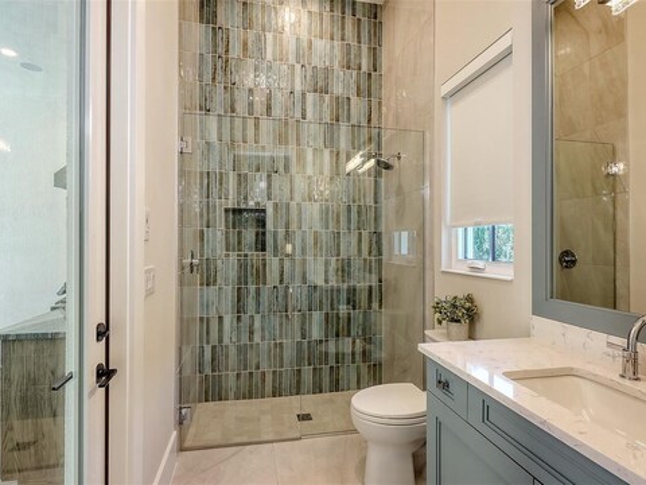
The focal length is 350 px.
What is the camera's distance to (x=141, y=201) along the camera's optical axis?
1.29m

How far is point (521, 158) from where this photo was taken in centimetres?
160

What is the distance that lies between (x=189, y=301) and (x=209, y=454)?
3.09ft

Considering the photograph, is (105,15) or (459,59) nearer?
(105,15)

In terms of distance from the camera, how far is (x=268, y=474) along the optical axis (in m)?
1.92

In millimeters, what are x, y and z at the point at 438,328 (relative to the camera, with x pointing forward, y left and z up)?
(2202, -710, -530)

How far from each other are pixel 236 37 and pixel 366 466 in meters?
3.15

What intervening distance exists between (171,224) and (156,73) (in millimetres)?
748

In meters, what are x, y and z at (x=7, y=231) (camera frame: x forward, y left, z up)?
(0.68, 0.63, 0.02)

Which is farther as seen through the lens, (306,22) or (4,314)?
(306,22)

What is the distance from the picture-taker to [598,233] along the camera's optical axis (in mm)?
1300

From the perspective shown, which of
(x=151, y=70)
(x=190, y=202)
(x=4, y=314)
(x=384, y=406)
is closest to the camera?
(x=4, y=314)

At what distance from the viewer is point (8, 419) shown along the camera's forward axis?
2.33 ft

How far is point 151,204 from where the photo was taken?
1.47m

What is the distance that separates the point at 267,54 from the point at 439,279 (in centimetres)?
227

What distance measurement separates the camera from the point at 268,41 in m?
2.91

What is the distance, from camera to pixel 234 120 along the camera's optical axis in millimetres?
2783

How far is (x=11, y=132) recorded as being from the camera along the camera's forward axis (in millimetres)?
692

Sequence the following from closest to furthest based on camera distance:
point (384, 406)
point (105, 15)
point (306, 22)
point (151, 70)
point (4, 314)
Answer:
point (4, 314), point (105, 15), point (151, 70), point (384, 406), point (306, 22)

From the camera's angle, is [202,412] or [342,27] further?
[342,27]

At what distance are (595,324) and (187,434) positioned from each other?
89.2 inches

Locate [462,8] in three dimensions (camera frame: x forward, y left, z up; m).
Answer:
(2.03, -0.79, 1.33)

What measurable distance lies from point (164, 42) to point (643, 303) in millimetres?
2144
